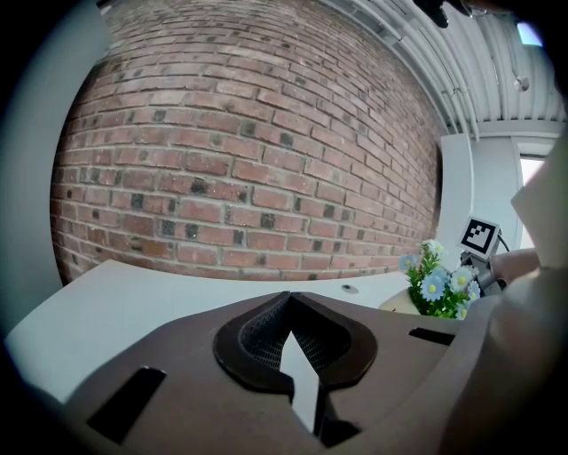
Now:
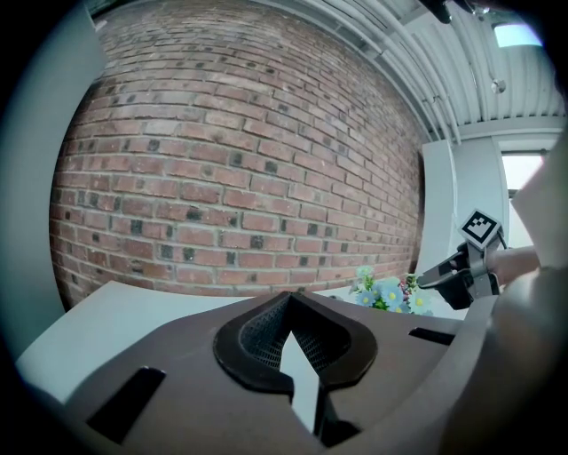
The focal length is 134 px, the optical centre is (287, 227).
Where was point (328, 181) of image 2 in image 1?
[348, 160]
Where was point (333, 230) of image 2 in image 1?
[350, 214]
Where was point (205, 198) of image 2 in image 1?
[212, 169]
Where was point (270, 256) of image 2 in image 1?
[281, 237]
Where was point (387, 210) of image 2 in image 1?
[405, 199]
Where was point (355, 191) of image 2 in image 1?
[375, 174]
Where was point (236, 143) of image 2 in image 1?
[249, 112]
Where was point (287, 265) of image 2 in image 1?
[300, 248]
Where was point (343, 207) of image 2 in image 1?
[361, 190]
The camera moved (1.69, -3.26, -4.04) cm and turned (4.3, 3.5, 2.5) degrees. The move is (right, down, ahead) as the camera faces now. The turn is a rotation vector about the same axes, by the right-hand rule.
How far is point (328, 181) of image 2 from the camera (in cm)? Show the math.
In image 1: (348, 160)
Lens distortion: too large to triangulate
Estimated depth ~ 48.5 cm
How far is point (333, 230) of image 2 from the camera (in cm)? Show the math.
In image 1: (350, 214)
Lens distortion: small
Corrected for the turn = (350, 214) rotated by (-4.3, -3.5, -2.5) degrees = (340, 222)
Parallax in y = 222 - 230 = -8 px, too small to triangulate
Estimated depth ~ 51.4 cm
